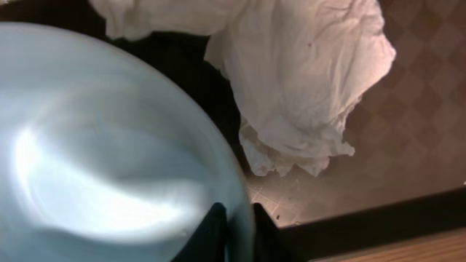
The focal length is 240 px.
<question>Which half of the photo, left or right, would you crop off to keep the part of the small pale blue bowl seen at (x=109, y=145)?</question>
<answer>right</answer>
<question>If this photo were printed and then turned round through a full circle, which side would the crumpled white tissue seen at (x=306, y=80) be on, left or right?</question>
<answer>right</answer>
